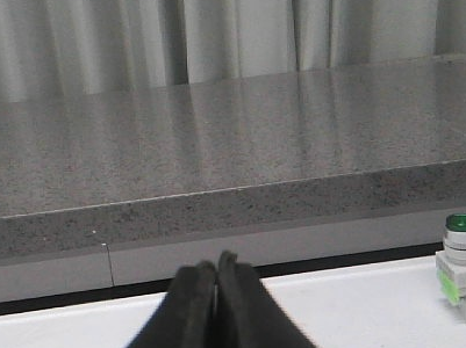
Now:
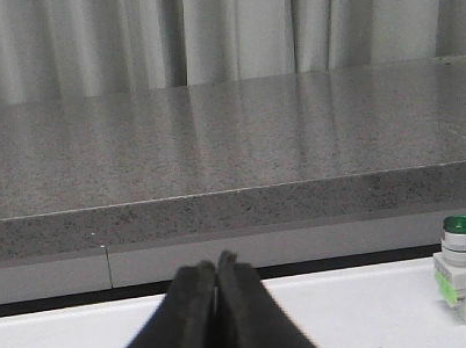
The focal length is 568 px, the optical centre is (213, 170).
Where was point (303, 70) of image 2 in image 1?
[305, 68]
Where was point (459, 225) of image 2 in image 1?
[461, 223]
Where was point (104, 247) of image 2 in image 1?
[105, 245]
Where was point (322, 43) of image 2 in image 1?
[323, 42]
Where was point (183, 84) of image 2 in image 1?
[183, 82]
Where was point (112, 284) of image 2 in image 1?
[113, 283]
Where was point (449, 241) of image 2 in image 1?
[451, 240]
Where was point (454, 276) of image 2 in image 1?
[457, 275]
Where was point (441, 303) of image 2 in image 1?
[443, 301]
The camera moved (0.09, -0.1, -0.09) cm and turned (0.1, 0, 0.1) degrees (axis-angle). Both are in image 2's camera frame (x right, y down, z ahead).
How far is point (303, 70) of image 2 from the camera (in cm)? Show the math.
In image 1: (305, 68)
Lens distortion: small
With the camera's turn undone = (305, 68) rotated by (-0.1, 0, -0.1) degrees = (305, 69)
Parallax in x = 305 - 303 = 2 px, too small to triangulate
Depth by eye ≈ 114.1 cm
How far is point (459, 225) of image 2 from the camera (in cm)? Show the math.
In image 1: (461, 223)
Lens distortion: small
With the camera's turn undone = (461, 223) rotated by (-0.1, 0, -0.1) degrees = (461, 224)
Parallax in x = 461 - 459 = 2 px, too small to triangulate
Depth by eye ≈ 43.8 cm
